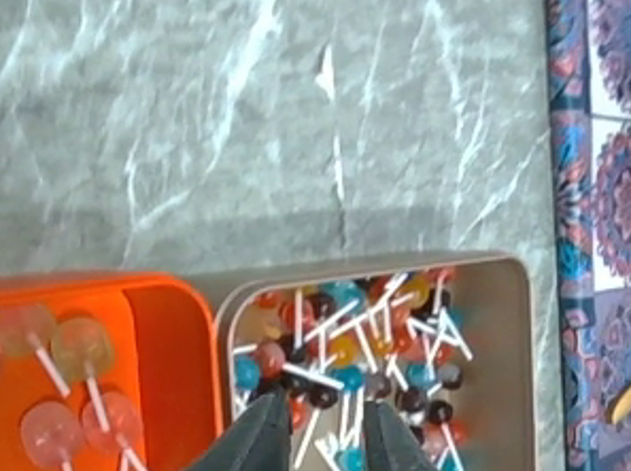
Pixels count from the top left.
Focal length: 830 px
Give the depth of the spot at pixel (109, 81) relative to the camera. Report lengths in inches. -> In camera coordinates, the spot at pixel (109, 81) has a depth of 12.7 in.
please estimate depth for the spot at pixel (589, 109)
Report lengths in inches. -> The depth of the spot at pixel (589, 109) is 21.3 in.
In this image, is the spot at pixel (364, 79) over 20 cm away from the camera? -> yes
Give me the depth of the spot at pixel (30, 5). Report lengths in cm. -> In this image, the depth of the spot at pixel (30, 5) is roughly 30.3 cm.
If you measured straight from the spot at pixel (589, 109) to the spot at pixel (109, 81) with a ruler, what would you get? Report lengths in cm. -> Measured point to point, the spot at pixel (589, 109) and the spot at pixel (109, 81) are 33.6 cm apart.
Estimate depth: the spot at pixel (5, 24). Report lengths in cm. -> The spot at pixel (5, 24) sits 29.7 cm from the camera.
